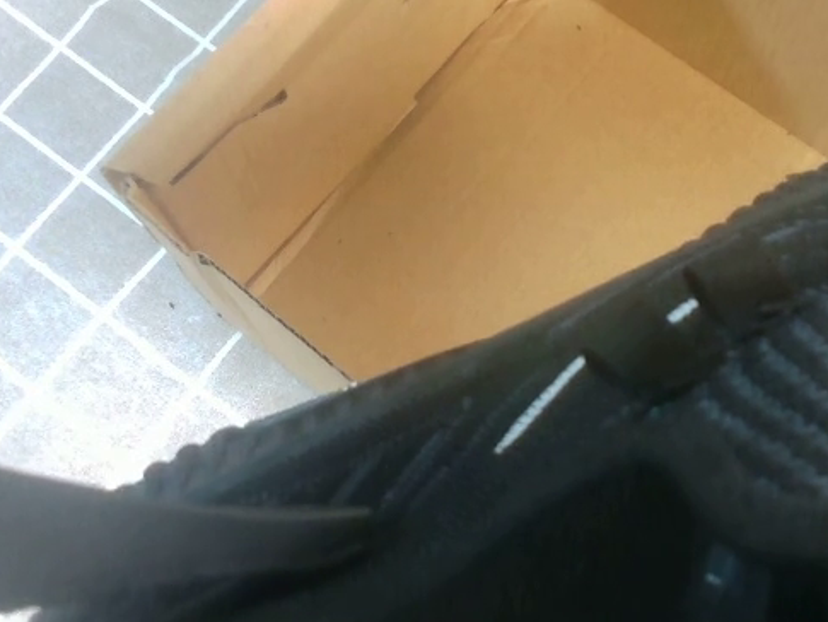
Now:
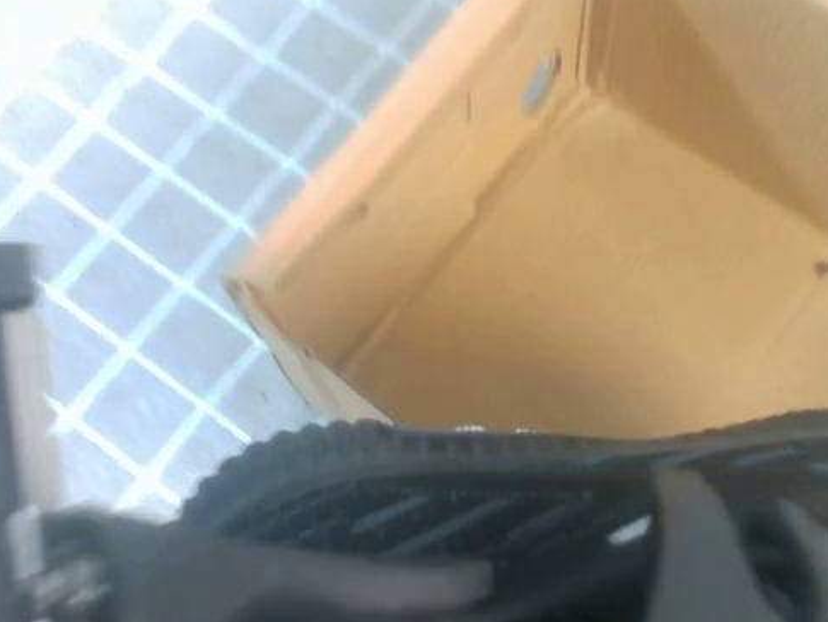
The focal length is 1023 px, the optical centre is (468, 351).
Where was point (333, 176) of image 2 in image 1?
[240, 49]
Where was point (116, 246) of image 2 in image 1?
[4, 130]
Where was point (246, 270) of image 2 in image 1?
[133, 158]
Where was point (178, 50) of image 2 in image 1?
out of view
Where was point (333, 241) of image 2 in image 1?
[242, 128]
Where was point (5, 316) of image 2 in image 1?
moved
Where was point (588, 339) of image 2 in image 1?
[535, 252]
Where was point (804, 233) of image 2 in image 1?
[778, 141]
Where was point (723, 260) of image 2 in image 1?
[687, 169]
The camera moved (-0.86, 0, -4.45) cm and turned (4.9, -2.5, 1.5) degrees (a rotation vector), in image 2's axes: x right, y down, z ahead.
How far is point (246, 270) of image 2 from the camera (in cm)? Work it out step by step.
In image 1: (133, 158)
Lens distortion: small
Without the rotation = (133, 158) rotated by (-4.9, 2.5, -1.5) degrees = (182, 257)
Parallax in x = 182 - 246 = -64 px
Pixels from centre = 182 - 468 = -286 px
Depth = (focal length * move right - pixels from centre * move ahead) / parallax = (1023 * (-0.86) - (-286) * (-4.45)) / (-64) = (-879.78 - 1272.7) / (-64) = -2152.48 / (-64) = 33.6 cm
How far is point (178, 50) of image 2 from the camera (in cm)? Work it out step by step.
In image 1: out of view, so can't triangulate
Estimated depth ~ 53.4 cm
